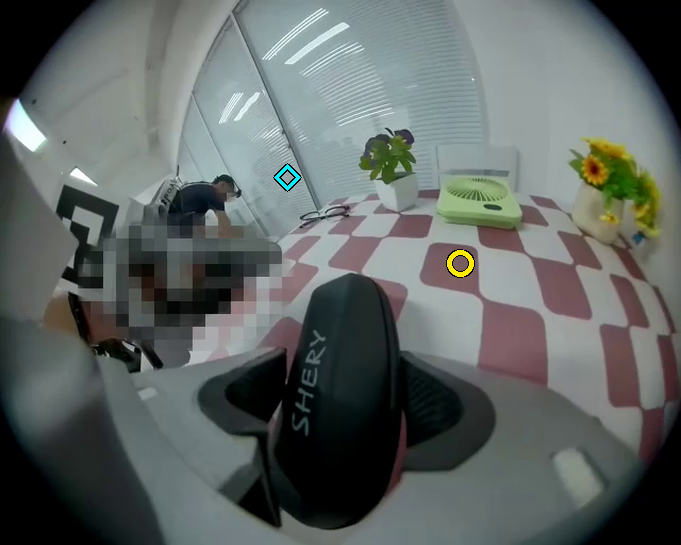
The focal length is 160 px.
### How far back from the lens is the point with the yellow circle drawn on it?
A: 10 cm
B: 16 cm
B

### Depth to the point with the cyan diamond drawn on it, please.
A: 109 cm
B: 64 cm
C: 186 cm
A

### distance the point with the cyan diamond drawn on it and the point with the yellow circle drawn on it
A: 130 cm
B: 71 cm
A

